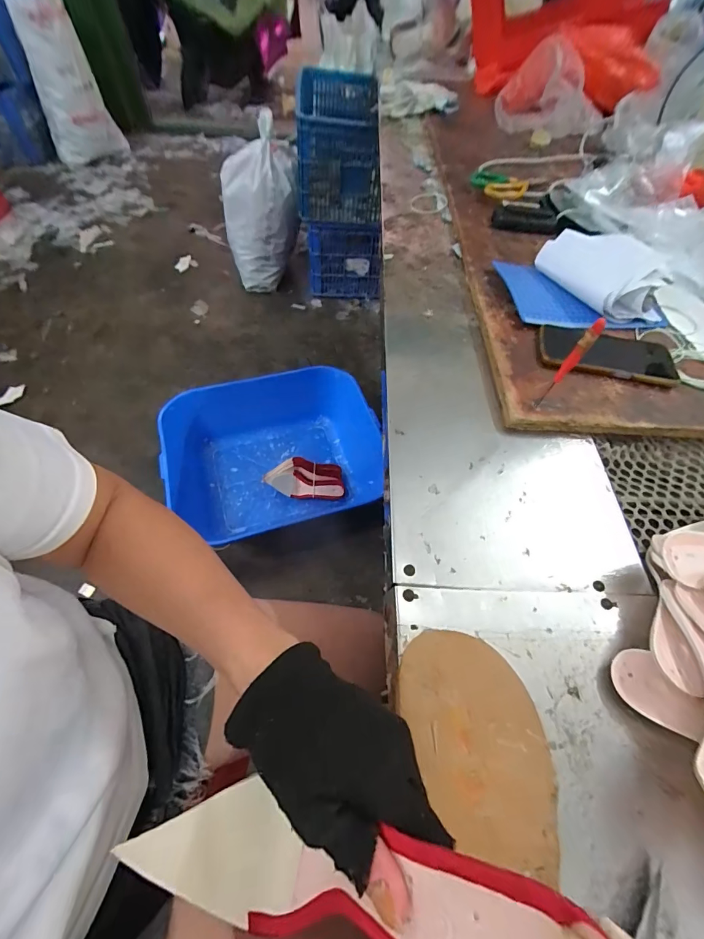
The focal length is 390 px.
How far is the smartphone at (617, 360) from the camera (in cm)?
49.1
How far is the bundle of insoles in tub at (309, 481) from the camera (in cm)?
118.7
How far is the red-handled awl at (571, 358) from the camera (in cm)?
39.7
